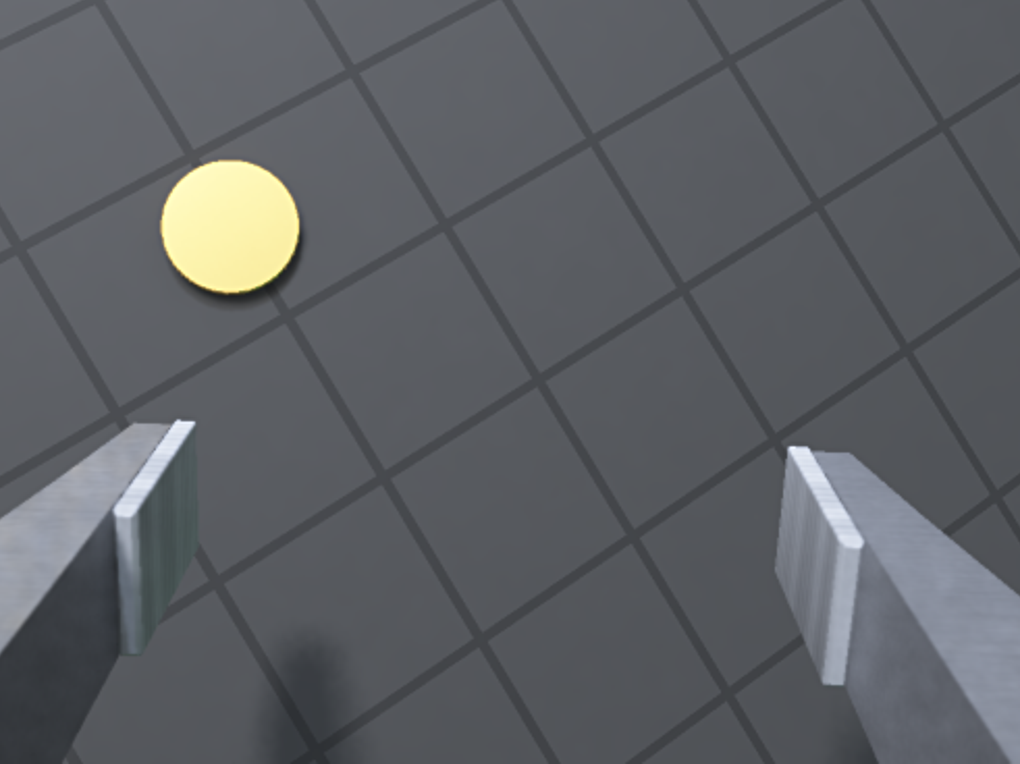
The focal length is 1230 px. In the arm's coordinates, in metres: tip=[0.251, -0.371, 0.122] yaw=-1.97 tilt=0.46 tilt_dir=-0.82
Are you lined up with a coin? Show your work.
Coin: at (229, 227)
Where the gripper would land: (432, 487)
Error right in the image ≈ -0.030 m
Error up in the image ≈ 0.035 m
Image right, in the arm's axes = (cos(yaw), sin(yaw)) = (cos(-1.97), sin(-1.97)) = (-0.389, -0.921)
Image up, in the arm's axes = (-sin(yaw), cos(yaw)) = (0.921, -0.389)
Move = error right · image right + error up · image up = -0.030 · (-0.389, -0.921) + 0.035 · (0.921, -0.389) = (0.044, 0.014) m
Target = tip + move = (0.251, -0.371) + (0.044, 0.014) = (0.295, -0.357) m
Distance to move = √(0.044² + 0.014²) = 0.046 m
Lined up (within 0.02 m)? 0.046 ≥ 0.02, so no
